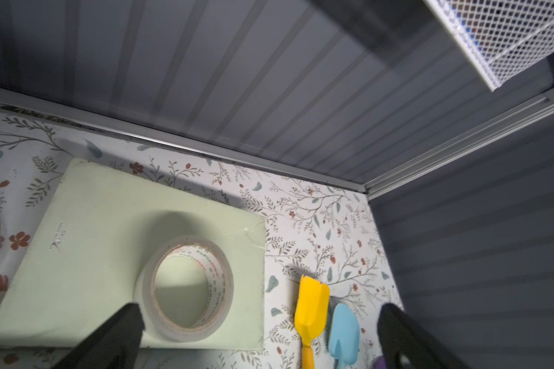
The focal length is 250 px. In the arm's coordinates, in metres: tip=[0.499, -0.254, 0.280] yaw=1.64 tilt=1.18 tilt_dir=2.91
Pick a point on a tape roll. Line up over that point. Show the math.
Tape roll: at (194, 248)
Where the gripper would land: (118, 344)
Gap right in the image ≈ 0.040 m
Gap up in the image ≈ 0.086 m
Image right, in the arm's axes = (cos(yaw), sin(yaw)) = (cos(1.64), sin(1.64)) = (-0.069, 0.998)
Image up, in the arm's axes = (-sin(yaw), cos(yaw)) = (-0.998, -0.069)
Move = gap right · image right + gap up · image up = 0.040 · (-0.069, 0.998) + 0.086 · (-0.998, -0.069) = (-0.089, 0.034) m
Target = tip + move = (0.499, -0.254) + (-0.089, 0.034) = (0.410, -0.220) m
Distance to move = √((-0.089)² + 0.034²) = 0.095 m
Lined up already (within 0.02 m)? 0.095 ≥ 0.02, so no
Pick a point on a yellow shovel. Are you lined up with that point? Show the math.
Yellow shovel: at (314, 292)
Where the gripper would land: (118, 344)
Gap right in the image ≈ 0.286 m
Gap up in the image ≈ 0.078 m
Image right, in the arm's axes = (cos(yaw), sin(yaw)) = (cos(1.64), sin(1.64)) = (-0.069, 0.998)
Image up, in the arm's axes = (-sin(yaw), cos(yaw)) = (-0.998, -0.069)
Move = gap right · image right + gap up · image up = 0.286 · (-0.069, 0.998) + 0.078 · (-0.998, -0.069) = (-0.098, 0.280) m
Target = tip + move = (0.499, -0.254) + (-0.098, 0.280) = (0.401, 0.026) m
Distance to move = √((-0.098)² + 0.280²) = 0.297 m
Lined up (within 0.02 m)? 0.297 ≥ 0.02, so no
